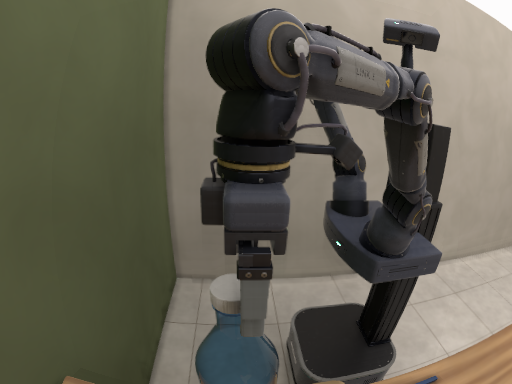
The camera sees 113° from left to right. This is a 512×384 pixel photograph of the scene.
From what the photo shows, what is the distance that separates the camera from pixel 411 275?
26.20 inches

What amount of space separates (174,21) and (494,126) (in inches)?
106.25

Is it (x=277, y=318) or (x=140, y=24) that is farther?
(x=277, y=318)

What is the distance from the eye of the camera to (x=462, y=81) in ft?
4.80

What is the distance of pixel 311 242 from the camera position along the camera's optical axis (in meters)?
1.80

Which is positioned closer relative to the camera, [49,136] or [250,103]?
[250,103]

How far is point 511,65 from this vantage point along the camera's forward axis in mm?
1405

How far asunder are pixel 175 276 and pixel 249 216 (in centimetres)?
180.7

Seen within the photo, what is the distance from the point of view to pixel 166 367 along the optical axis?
42.72 inches

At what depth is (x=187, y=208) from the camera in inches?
65.07

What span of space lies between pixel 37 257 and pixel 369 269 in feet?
2.74

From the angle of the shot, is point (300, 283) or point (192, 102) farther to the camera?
point (300, 283)

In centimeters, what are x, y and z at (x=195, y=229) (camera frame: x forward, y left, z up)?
(170.7, 40.7, -25.2)

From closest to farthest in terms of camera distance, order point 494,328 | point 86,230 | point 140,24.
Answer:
1. point 86,230
2. point 140,24
3. point 494,328

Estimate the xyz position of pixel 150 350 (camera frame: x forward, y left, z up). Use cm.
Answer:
(107.9, 53.7, -80.7)

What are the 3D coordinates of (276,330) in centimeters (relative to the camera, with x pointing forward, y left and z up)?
(140.1, -12.2, -82.7)

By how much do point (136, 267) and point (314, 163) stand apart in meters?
1.19

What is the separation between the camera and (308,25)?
7.65 inches

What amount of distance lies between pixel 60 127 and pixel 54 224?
23.6cm

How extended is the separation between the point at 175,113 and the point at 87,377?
54.22 inches

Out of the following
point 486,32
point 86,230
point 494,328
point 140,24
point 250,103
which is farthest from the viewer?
point 486,32

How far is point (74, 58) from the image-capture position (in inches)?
19.80

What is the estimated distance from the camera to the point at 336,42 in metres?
0.21
